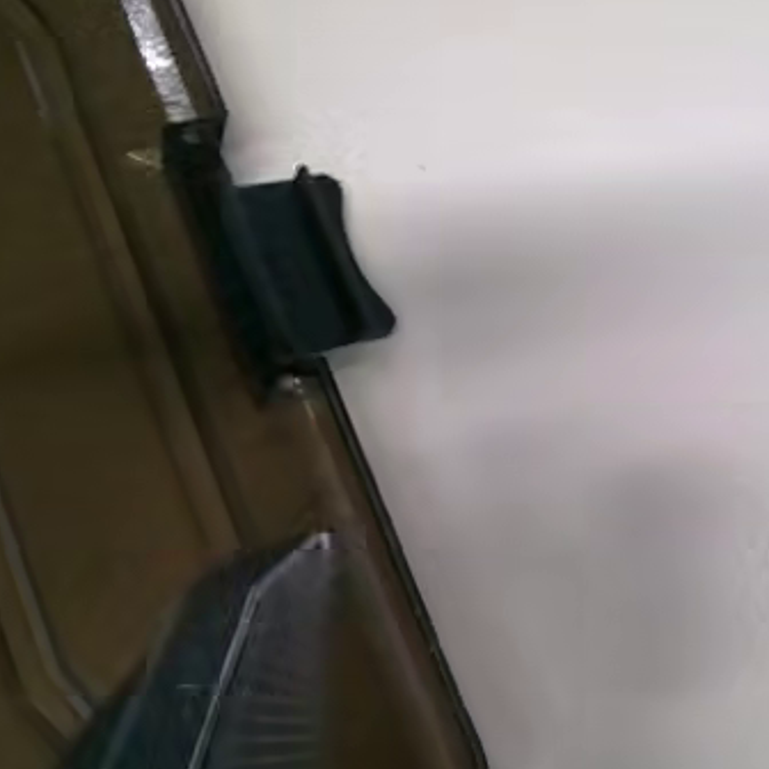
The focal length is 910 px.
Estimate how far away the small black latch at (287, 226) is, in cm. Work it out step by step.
True span ≈ 2.4 cm
Opposite edges: (213, 259), (341, 204)
Span in the image = √((341 − 213)² + (259 − 204)²) = 139 px
Distance = focal length × true span / span in the image = 910 × 2.4 / 139 = 15.7 cm
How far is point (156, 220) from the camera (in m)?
0.15
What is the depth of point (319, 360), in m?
0.14
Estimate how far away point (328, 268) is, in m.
0.15
